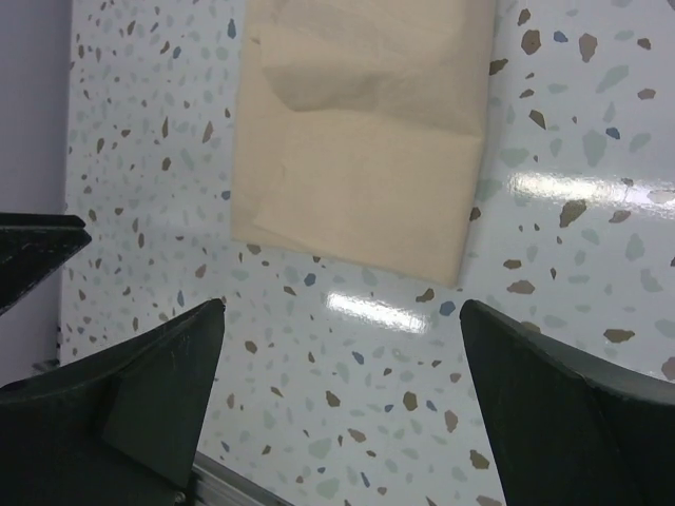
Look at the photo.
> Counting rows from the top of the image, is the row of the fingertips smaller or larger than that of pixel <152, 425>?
smaller
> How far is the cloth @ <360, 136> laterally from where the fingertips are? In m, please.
right: 0.013
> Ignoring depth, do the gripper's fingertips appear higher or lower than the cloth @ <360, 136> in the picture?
lower
